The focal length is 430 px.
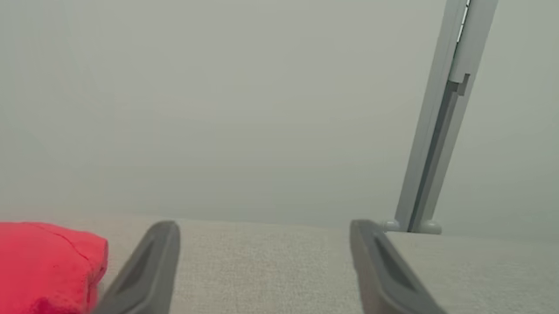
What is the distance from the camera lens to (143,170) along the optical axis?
72.0 centimetres

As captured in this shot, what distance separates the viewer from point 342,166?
0.73 m

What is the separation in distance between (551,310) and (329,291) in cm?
17.8

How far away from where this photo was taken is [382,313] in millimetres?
82

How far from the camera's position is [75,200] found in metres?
0.74

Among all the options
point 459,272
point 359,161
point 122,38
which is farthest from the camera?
point 359,161

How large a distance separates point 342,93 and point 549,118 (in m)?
0.34

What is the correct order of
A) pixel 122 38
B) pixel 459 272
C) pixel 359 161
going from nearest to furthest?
pixel 459 272, pixel 122 38, pixel 359 161

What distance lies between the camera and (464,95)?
685mm

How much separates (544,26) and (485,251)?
40.6 cm

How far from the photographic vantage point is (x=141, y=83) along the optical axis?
66.4 cm

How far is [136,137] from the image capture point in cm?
69.7

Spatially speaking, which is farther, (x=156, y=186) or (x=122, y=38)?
(x=156, y=186)

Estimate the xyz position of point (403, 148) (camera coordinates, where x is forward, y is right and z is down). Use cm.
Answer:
(71.7, 20.4, -1.3)

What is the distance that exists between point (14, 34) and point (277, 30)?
0.39m

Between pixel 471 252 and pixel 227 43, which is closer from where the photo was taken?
pixel 471 252

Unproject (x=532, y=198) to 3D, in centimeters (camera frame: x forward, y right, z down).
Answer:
(75.2, 43.8, 7.2)

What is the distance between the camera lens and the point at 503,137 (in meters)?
0.71

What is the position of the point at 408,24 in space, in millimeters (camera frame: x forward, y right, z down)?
(641, 187, -193)

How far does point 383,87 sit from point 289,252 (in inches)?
14.70

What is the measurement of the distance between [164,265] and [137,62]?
616 mm

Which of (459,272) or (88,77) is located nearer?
(459,272)

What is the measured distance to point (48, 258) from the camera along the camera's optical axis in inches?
10.29
